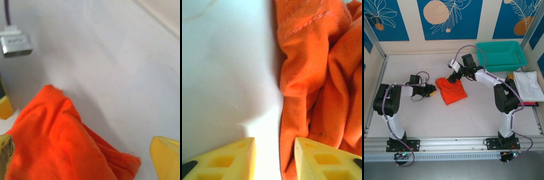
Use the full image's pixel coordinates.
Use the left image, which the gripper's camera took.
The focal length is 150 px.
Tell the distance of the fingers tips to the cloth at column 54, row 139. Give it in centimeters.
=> 10.4 cm.
